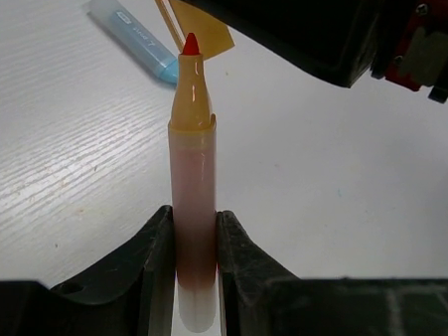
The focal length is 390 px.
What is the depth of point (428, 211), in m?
0.384
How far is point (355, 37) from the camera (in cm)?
7.7
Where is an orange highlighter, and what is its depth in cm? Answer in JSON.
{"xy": [193, 120], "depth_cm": 10.8}
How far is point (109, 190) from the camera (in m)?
0.265
